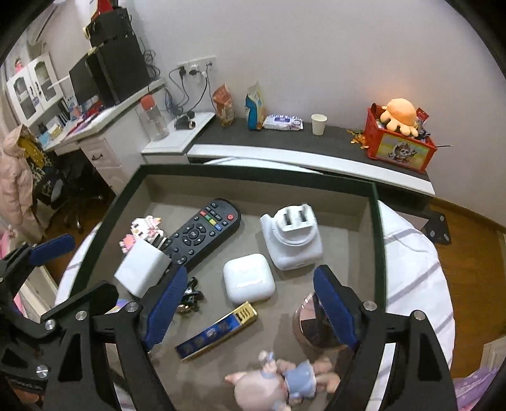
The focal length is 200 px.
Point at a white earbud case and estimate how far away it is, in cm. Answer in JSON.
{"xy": [248, 278], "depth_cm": 16.3}
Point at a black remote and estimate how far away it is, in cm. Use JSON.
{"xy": [202, 231], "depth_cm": 20.1}
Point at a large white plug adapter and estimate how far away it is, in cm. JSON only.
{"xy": [293, 240], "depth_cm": 15.4}
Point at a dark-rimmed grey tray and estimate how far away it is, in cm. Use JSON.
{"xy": [375, 221], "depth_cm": 14.9}
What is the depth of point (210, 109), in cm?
101.9
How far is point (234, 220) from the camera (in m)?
0.206
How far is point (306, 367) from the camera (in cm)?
10.8
